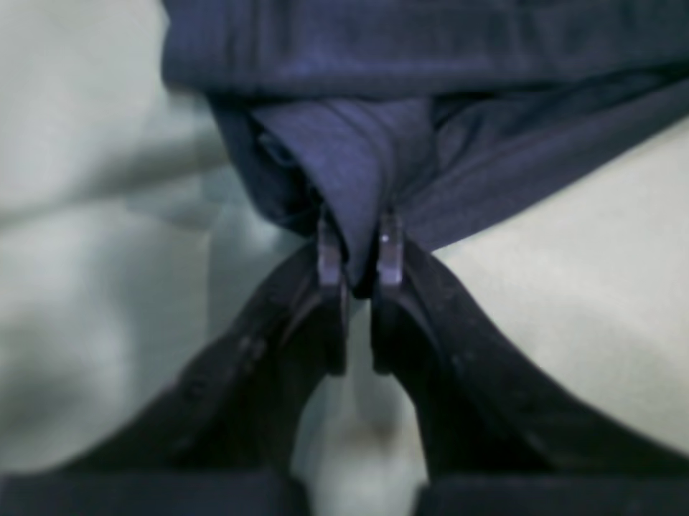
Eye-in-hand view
Compute the depth of the spot at column 59, row 229 in camera coordinates.
A. 12.4 centimetres
B. 6.0 centimetres
A
So how far away from us is the spot at column 51, row 41 in this picture?
A. 8.3 centimetres
B. 3.9 centimetres
C. 5.7 centimetres
D. 12.2 centimetres
D
Please determine how far apart the spot at column 61, row 365 and the spot at column 540, row 222 are.
A. 17.6 centimetres
B. 2.5 centimetres
C. 9.1 centimetres
D. 4.7 centimetres
A
what depth is the spot at column 101, row 124 at
A. 12.5 centimetres
B. 24.0 centimetres
A
What's the depth to the spot at column 61, row 365?
A. 12.4 centimetres
B. 19.7 centimetres
C. 5.0 centimetres
D. 7.9 centimetres
A
Please report the distance between the lens and the spot at column 540, row 222.
A. 21.7 centimetres
B. 30.6 centimetres
C. 15.3 centimetres
D. 43.3 centimetres
C
Less than 33 centimetres from the camera: is that where the spot at column 490, row 121 is?
A. No
B. Yes
B
